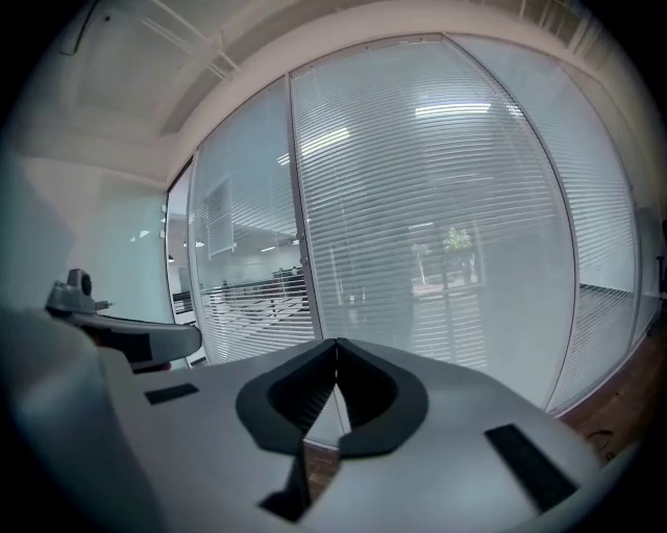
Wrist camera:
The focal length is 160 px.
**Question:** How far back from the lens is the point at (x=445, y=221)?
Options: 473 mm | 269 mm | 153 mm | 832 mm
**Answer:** 473 mm

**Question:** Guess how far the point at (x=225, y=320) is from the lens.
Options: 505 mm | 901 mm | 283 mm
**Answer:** 901 mm

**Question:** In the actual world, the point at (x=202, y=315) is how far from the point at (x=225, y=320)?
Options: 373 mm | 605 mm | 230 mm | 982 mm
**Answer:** 373 mm

